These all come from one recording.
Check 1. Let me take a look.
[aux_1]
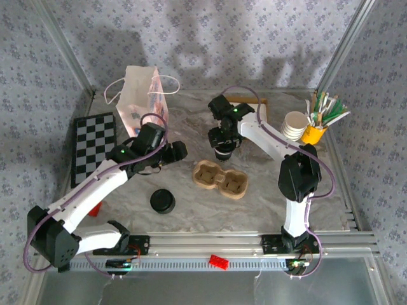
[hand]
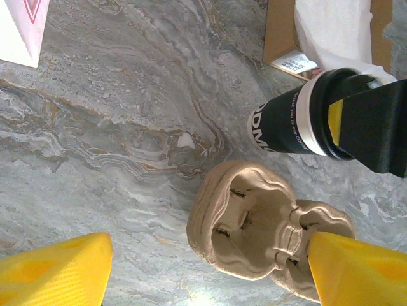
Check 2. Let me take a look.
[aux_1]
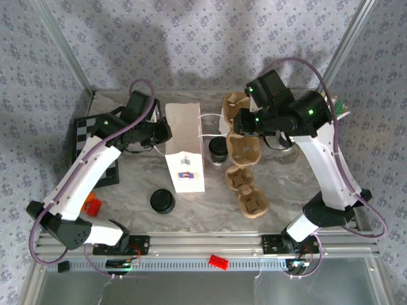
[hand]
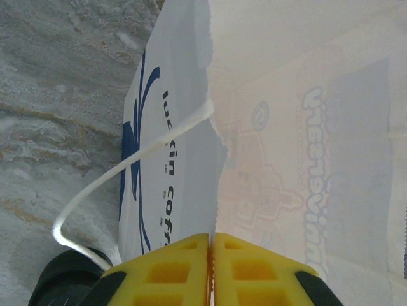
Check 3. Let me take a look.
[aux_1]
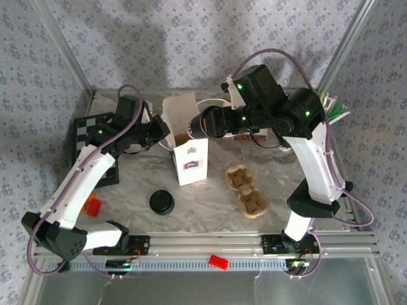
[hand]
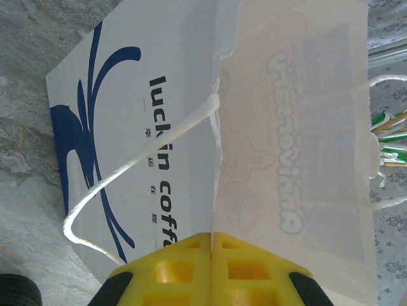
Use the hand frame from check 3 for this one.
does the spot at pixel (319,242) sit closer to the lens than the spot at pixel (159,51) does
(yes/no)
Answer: No.
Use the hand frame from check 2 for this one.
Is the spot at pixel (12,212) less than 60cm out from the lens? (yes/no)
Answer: Yes.
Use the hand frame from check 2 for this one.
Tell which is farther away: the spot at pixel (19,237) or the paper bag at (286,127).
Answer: the spot at pixel (19,237)
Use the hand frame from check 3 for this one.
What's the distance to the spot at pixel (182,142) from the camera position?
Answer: I'd say 11.2cm.
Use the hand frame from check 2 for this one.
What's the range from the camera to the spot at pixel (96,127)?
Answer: Looks like 33.8cm.
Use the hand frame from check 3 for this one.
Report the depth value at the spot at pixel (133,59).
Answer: It's roughly 14.7cm from the lens.
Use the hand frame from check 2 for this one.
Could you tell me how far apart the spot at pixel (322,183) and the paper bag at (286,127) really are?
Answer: Straight line: 4.2cm.
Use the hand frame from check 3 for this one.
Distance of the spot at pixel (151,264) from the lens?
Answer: Approximately 6.7cm.
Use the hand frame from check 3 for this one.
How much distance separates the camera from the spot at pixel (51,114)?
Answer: Roughly 29.5cm.
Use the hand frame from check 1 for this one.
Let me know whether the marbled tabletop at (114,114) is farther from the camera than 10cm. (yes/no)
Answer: Yes.
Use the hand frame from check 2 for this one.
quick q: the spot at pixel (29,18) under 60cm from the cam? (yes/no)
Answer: Yes.
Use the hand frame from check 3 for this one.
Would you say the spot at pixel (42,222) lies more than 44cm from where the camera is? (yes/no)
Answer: No.
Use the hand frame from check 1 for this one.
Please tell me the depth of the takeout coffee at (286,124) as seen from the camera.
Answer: Its depth is about 25.5cm.
